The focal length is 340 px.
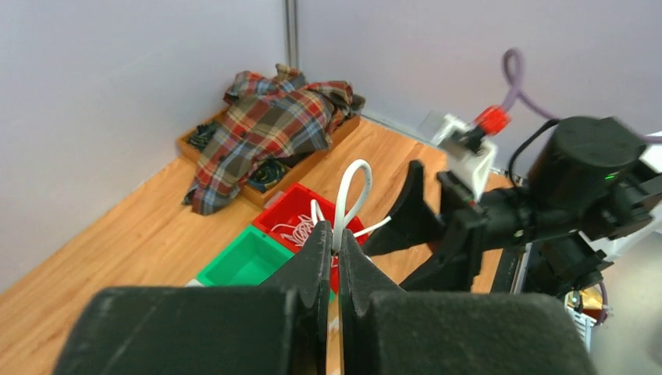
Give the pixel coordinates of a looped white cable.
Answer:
[355,187]

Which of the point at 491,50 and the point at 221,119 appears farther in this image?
the point at 221,119

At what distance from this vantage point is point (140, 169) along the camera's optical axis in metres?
0.689

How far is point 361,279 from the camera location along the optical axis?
87mm

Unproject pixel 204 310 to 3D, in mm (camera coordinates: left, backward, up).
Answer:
(13, -33, -12)

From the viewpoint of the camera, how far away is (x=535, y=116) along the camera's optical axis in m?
0.738

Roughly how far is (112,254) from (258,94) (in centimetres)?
40.5

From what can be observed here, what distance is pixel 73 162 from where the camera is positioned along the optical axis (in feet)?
1.842

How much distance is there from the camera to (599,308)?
581mm

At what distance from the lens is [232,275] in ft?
1.902

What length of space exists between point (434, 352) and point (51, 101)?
651 millimetres

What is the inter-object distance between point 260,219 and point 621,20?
70.0 centimetres

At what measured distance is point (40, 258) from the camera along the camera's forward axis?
584 mm

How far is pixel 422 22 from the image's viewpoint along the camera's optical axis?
729 millimetres

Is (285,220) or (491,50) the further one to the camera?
(491,50)

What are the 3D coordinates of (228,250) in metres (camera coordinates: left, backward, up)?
(0.173, -0.536, -0.094)

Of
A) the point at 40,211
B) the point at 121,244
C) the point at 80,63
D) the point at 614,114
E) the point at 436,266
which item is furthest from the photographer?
the point at 614,114

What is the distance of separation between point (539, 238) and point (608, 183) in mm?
76
